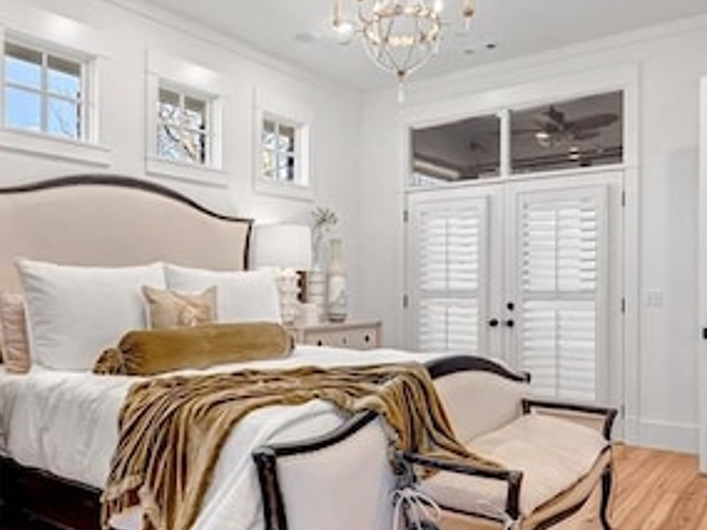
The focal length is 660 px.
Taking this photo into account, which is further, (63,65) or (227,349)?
(63,65)

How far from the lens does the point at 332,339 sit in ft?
16.7

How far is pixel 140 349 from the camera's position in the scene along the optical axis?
9.52 ft

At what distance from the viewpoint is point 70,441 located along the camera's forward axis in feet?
8.64

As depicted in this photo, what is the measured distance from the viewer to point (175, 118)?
186 inches

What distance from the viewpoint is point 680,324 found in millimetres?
4872

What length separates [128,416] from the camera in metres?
2.42

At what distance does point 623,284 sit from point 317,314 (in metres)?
2.33

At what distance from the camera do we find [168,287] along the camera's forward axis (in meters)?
3.84

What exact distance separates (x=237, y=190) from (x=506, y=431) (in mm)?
2953

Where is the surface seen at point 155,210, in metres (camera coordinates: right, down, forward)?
(-1.31, -0.35, 4.28)

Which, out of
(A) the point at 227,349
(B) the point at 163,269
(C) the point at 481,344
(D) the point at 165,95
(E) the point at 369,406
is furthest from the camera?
(C) the point at 481,344

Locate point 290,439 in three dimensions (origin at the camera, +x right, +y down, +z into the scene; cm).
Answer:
(-21, 56, 211)

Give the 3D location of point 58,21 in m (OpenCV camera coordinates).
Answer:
(-1.75, -1.43, 3.85)

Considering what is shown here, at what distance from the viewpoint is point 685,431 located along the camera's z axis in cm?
482

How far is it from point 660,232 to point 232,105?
10.8ft

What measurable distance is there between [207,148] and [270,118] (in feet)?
2.58

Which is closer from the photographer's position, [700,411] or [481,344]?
[700,411]

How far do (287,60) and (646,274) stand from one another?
3.24m

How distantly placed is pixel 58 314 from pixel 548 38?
13.3ft

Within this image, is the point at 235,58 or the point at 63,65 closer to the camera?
the point at 63,65

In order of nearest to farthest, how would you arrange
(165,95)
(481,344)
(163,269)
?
(163,269)
(165,95)
(481,344)

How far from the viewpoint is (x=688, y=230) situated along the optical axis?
488cm
